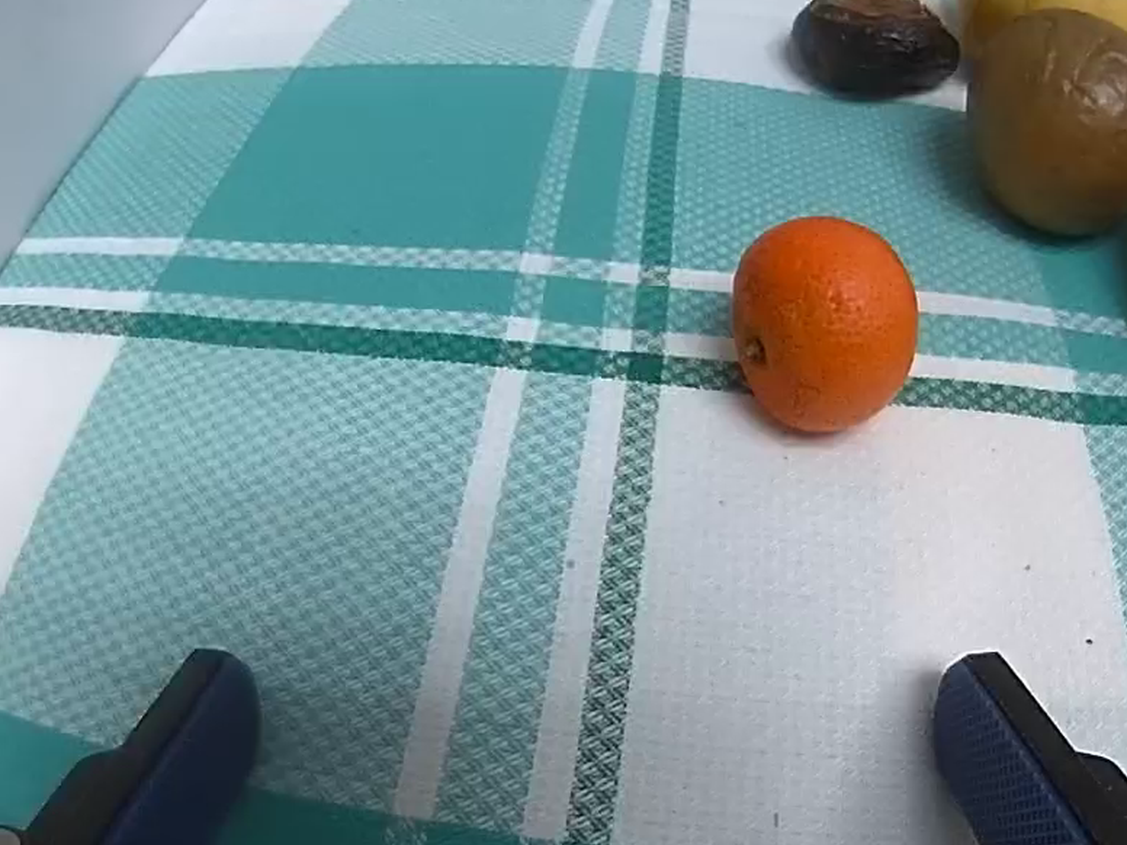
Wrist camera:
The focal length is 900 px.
- What should the robot do to move the small orange @ (822, 298) to where the dark wrinkled fruit @ (863, 35) is? Give the distances along the camera's left/right, up/down and forward/back.
Options: left by 31 millimeters, up by 73 millimeters and forward by 66 millimeters | left by 31 millimeters, down by 73 millimeters and forward by 66 millimeters | right by 31 millimeters, up by 73 millimeters and forward by 66 millimeters | right by 31 millimeters, down by 73 millimeters and forward by 66 millimeters
- right by 31 millimeters, up by 73 millimeters and forward by 66 millimeters
- Is the small orange @ (822, 298) less broad than 10 millimeters?
Options: Yes | No
- No
